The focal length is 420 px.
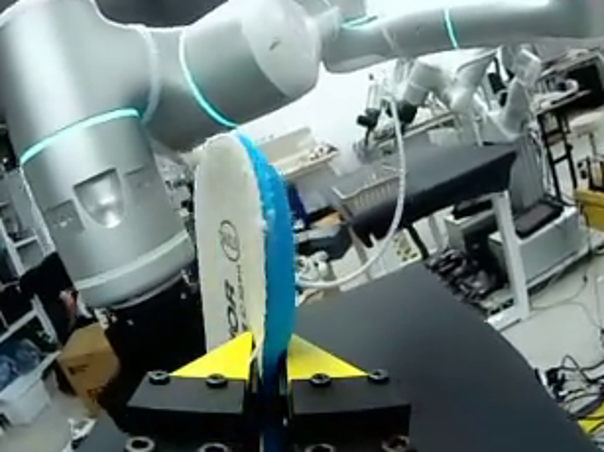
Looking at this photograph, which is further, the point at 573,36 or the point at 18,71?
the point at 573,36

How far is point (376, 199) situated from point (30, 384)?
2.814 meters

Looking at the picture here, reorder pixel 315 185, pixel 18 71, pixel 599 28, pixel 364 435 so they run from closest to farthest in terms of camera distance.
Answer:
pixel 364 435
pixel 18 71
pixel 599 28
pixel 315 185

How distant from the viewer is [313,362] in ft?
0.329

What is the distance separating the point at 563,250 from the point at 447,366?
160.2 centimetres

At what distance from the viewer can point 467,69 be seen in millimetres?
1378

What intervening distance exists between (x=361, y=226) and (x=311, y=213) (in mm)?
3337

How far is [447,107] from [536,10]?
3.454 ft

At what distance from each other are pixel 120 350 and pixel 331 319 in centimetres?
53.4

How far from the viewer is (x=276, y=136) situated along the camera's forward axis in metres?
4.859

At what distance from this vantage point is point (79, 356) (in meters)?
1.683

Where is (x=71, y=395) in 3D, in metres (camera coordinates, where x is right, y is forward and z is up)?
(-1.663, 2.561, -1.311)

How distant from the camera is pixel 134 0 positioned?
12.965ft

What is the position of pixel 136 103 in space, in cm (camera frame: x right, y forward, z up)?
(-12.2, 28.1, 9.0)

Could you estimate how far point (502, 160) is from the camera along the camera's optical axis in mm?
1427

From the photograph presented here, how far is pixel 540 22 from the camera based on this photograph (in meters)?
0.459

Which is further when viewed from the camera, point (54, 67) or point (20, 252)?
point (20, 252)

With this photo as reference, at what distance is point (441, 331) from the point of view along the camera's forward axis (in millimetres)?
576

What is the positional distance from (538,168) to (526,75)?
521 mm

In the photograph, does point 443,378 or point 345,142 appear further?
point 345,142

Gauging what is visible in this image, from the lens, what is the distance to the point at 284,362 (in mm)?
104

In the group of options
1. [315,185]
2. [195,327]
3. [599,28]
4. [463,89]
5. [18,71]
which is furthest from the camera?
[315,185]

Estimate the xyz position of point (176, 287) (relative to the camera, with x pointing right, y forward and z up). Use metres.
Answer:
(-0.087, 0.280, -0.044)
